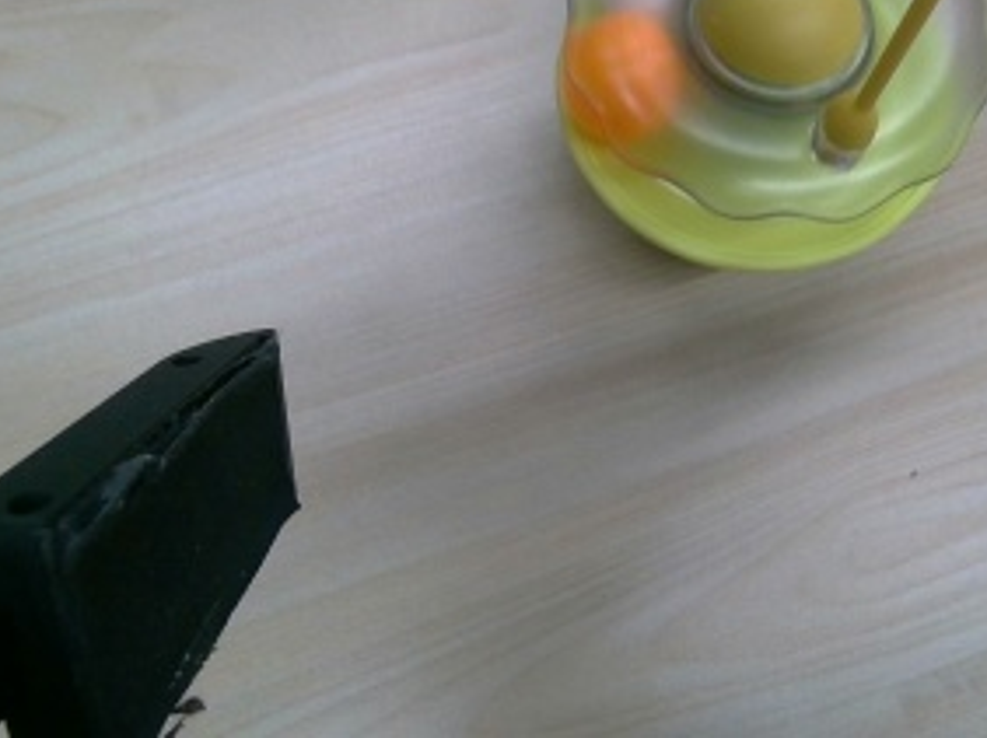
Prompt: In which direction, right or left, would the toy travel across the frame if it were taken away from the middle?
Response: Right.

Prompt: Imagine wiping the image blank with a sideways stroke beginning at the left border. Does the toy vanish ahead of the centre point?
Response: No.

